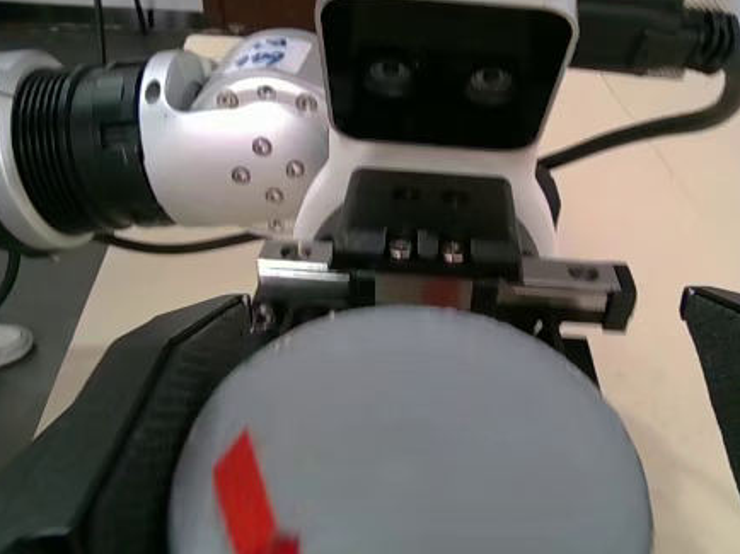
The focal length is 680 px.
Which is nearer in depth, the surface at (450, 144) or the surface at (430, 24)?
The surface at (430, 24).
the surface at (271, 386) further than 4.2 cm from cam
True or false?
True.
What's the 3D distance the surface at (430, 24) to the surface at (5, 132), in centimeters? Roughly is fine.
Approx. 16 cm.
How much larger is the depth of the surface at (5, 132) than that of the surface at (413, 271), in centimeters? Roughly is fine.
Approx. 8 cm.
